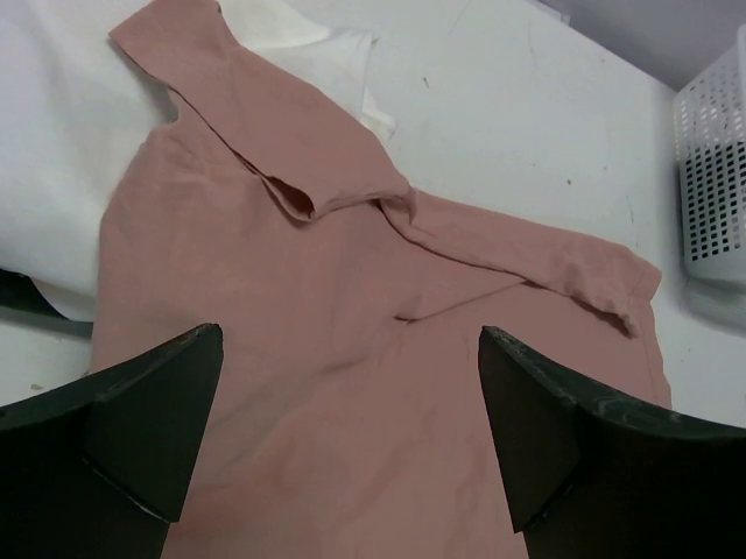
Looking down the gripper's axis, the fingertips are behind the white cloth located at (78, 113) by 5 inches.
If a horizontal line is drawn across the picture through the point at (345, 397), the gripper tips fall above it.
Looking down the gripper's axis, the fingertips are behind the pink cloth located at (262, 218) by 5 inches.
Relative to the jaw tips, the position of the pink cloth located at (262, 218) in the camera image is higher.
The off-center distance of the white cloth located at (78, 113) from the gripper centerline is 6 inches left.
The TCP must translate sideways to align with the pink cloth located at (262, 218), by 2 inches left.
